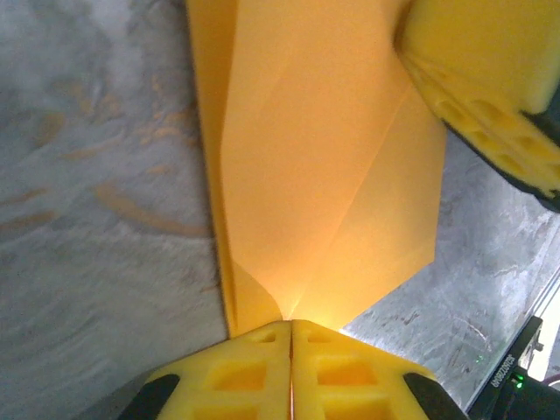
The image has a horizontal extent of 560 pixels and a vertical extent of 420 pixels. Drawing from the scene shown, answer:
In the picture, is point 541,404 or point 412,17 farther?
point 541,404

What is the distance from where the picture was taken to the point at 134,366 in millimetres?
66

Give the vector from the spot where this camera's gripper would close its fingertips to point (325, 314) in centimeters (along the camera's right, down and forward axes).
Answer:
(1.1, -0.4, 1.1)

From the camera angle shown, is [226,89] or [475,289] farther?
[475,289]

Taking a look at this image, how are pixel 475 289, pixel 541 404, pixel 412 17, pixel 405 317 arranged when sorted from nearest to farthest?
pixel 412 17 < pixel 405 317 < pixel 475 289 < pixel 541 404

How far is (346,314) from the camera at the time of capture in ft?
0.368

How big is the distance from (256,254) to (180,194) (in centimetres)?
2.4

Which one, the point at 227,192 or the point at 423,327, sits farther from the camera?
the point at 423,327

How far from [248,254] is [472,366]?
243 mm

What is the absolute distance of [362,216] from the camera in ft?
0.341

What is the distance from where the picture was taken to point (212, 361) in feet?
0.225

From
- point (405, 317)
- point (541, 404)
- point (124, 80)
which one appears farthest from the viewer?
point (541, 404)

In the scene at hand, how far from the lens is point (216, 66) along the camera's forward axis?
2.36 inches

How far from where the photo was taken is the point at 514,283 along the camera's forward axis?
0.870 ft

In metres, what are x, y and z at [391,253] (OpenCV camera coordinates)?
(0.038, 0.015, 0.121)

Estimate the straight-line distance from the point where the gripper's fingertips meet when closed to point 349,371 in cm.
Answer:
2.5

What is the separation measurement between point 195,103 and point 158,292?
36 mm

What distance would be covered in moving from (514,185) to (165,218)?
4.42 inches

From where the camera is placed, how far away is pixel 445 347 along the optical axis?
19.1 cm

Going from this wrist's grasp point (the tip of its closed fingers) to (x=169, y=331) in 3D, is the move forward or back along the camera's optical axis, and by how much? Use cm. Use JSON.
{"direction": "back", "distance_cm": 2.4}

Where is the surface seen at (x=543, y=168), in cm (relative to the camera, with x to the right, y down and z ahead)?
(6.7, -1.1, 8.8)

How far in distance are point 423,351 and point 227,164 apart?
15.3cm

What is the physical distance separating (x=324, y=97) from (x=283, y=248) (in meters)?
0.037

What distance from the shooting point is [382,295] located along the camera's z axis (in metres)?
0.125

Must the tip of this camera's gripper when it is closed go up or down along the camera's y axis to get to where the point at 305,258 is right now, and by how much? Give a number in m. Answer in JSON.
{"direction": "up", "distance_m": 0.022}

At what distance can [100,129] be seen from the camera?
5.2 centimetres

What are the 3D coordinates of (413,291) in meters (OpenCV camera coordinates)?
(0.054, 0.034, 0.143)
